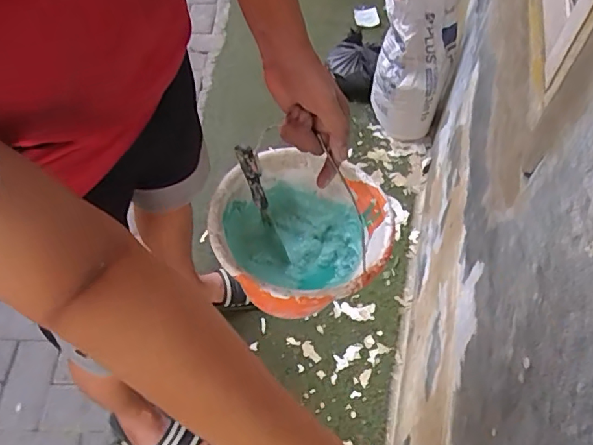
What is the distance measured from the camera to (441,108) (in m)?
1.692

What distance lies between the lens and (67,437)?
3.761 ft

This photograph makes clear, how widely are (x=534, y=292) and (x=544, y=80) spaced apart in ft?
1.049

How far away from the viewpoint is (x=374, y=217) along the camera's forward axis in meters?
0.738

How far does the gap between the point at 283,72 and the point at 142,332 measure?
0.296 m

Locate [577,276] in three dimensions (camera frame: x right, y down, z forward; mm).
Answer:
(244, 47, 442)

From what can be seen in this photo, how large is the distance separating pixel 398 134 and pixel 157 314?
1465 mm

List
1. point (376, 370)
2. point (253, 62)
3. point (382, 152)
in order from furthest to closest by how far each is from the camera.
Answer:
1. point (253, 62)
2. point (382, 152)
3. point (376, 370)

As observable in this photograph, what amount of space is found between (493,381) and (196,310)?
0.392 meters

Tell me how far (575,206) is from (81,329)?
0.444m

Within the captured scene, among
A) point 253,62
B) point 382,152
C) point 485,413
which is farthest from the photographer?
point 253,62

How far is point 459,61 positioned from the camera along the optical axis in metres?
1.570

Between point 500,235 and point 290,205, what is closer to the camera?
point 500,235

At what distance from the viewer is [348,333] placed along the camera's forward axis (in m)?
1.296

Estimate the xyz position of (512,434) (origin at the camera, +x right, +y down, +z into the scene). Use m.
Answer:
(0.212, 0.209, 0.499)

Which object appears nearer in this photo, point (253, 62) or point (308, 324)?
point (308, 324)

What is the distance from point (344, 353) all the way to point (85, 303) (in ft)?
3.237

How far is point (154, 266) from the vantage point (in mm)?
394

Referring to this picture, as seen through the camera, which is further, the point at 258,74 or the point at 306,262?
the point at 258,74

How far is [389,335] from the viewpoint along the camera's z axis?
4.232ft

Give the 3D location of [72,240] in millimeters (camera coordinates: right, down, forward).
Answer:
(-160, 13, 363)

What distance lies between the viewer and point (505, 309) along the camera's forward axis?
613mm

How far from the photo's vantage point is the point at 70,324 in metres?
0.352
